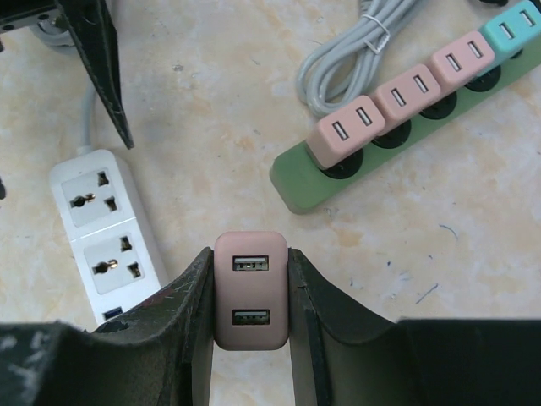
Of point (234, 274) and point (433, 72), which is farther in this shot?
point (433, 72)

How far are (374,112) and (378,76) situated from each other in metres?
0.104

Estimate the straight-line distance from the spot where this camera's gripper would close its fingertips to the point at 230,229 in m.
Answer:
0.141

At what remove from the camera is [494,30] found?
0.792 ft

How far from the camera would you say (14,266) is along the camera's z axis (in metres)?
0.272

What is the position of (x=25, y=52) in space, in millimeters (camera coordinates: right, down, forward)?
(-200, -123, 294)

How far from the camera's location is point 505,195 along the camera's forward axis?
0.309m

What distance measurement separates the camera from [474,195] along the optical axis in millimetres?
307

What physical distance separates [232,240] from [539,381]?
9.9 cm

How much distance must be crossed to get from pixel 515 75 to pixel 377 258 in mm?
184

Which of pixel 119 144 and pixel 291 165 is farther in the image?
pixel 119 144

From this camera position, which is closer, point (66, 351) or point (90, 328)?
point (66, 351)

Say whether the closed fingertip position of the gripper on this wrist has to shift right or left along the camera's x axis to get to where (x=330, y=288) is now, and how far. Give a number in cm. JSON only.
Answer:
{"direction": "right", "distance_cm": 2.1}

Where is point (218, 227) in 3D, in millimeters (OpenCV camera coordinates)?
(-41, 20, 287)

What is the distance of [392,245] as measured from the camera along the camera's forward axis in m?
0.296

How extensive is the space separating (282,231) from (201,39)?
0.174 m

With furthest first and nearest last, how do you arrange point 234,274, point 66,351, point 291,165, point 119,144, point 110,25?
point 119,144, point 291,165, point 110,25, point 234,274, point 66,351

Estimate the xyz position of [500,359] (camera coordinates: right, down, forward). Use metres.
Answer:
(0.021, 0.014, 0.033)

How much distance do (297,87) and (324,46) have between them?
1.43 inches

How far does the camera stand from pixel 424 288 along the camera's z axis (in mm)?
293

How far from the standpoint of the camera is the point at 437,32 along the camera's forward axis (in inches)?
12.73

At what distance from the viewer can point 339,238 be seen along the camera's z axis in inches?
11.55

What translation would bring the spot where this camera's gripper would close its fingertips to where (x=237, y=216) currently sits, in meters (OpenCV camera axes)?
(-0.021, -0.011, 0.141)

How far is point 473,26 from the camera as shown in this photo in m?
0.327

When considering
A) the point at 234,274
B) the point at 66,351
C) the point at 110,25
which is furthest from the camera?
the point at 110,25

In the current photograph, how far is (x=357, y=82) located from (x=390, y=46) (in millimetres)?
66

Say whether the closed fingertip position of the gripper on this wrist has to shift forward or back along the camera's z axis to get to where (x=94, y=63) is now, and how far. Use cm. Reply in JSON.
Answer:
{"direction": "forward", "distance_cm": 3.9}
